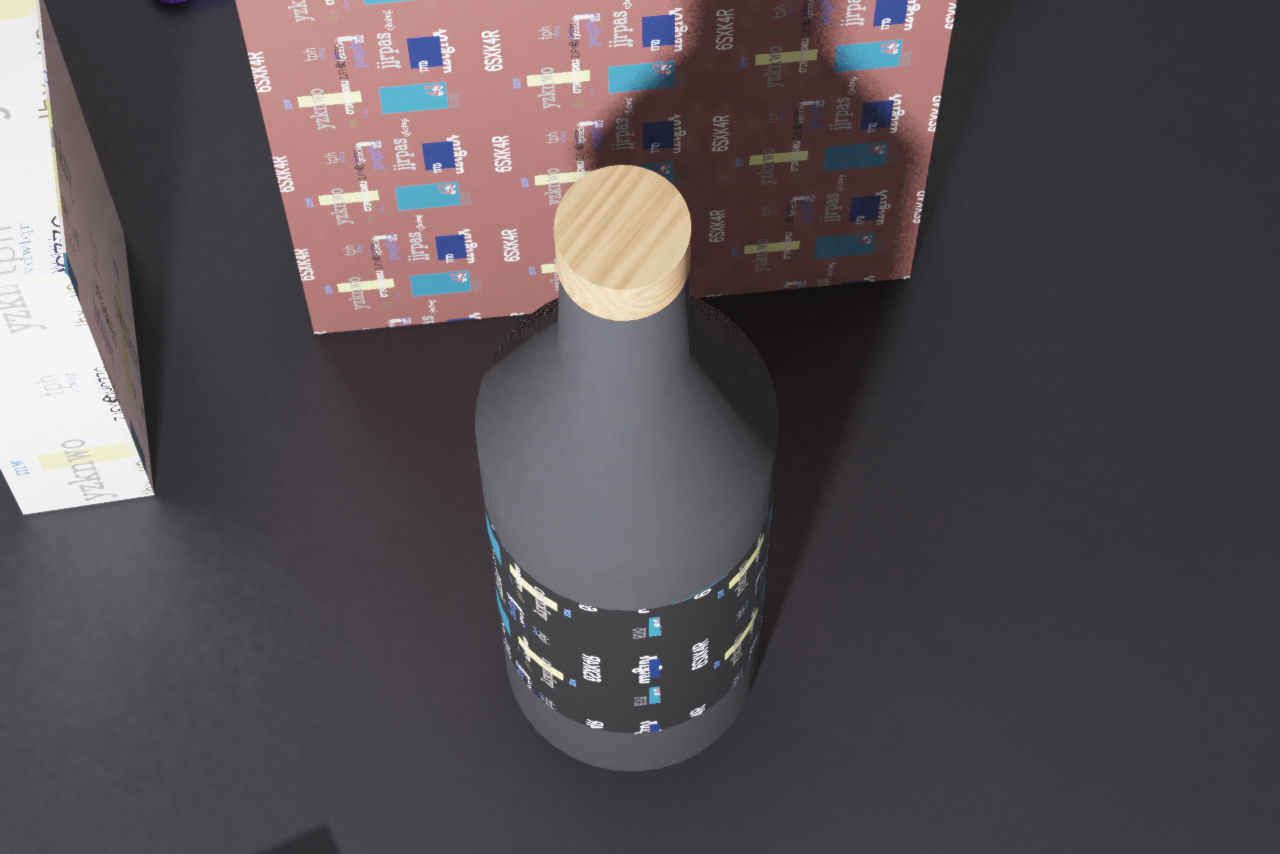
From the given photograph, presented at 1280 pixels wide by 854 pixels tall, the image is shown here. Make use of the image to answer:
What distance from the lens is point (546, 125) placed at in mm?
951

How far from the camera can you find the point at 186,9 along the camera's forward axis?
1111 millimetres

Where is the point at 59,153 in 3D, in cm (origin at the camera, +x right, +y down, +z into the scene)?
(-15.6, -7.3, 92.0)

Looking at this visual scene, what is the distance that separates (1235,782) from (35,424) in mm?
366

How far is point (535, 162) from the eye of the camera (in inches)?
38.25

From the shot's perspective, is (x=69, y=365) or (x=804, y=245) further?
(x=804, y=245)

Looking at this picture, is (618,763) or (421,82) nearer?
(421,82)

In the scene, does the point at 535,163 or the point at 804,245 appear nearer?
the point at 535,163

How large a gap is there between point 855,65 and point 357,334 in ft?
0.689

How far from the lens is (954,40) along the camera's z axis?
1106 mm

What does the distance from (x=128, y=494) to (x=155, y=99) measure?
0.448 ft

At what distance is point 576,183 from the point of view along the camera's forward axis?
2.476 feet

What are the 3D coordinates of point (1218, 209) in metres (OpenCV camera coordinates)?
(0.182, -0.069, 1.083)

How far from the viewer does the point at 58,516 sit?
1.047m

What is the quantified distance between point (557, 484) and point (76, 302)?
160mm

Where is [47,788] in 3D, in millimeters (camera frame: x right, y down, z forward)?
(-175, 107, 1016)

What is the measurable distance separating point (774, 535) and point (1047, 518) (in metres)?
0.083

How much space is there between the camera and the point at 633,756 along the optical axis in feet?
3.288

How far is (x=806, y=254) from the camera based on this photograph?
1.050m

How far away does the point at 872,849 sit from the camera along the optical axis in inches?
39.68

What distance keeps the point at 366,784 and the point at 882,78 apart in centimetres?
26.0
